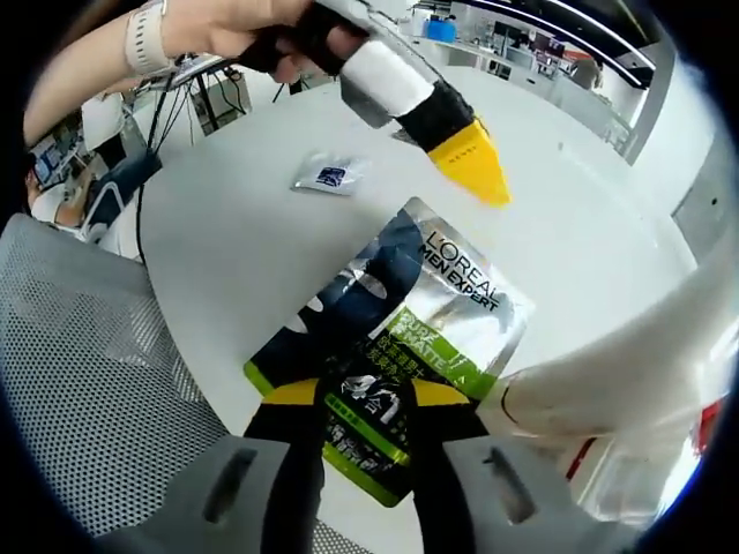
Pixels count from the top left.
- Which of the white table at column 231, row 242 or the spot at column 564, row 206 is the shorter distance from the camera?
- The white table at column 231, row 242 is nearer the lens.
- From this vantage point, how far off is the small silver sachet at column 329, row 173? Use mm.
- 207 mm or so.
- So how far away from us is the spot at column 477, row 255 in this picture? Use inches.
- That's 6.4 in.
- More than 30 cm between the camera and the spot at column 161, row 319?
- no
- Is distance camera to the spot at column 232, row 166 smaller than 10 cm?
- no
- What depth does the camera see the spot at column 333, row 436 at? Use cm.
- The camera is 10.5 cm from the spot at column 333, row 436.
